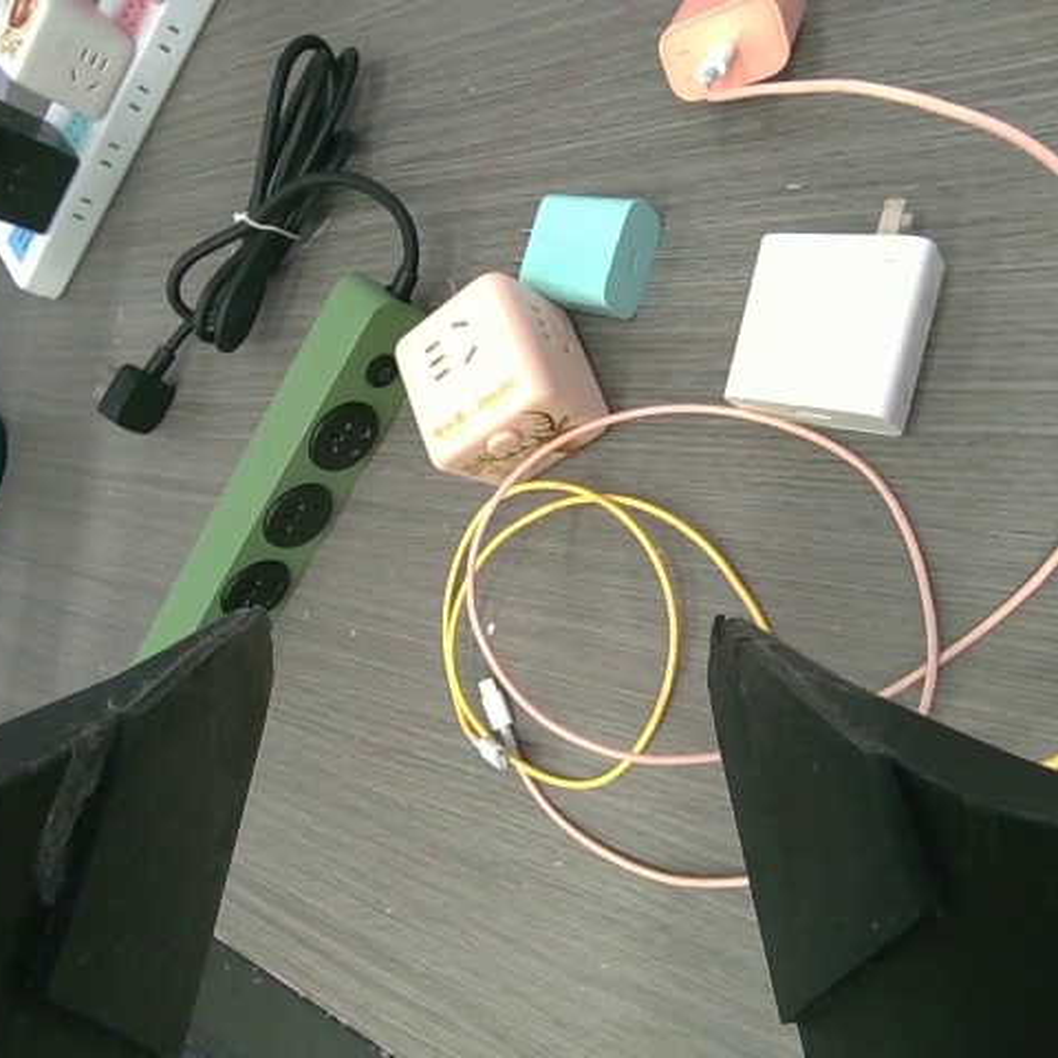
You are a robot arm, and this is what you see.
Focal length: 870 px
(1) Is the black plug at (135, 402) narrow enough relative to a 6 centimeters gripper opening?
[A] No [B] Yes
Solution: B
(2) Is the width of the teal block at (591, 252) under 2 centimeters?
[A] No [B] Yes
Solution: A
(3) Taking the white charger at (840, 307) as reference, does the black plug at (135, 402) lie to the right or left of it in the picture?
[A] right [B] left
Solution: B
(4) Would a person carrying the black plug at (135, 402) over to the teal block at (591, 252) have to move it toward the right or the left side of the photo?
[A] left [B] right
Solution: B
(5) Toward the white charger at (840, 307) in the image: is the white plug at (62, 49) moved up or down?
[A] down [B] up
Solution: A
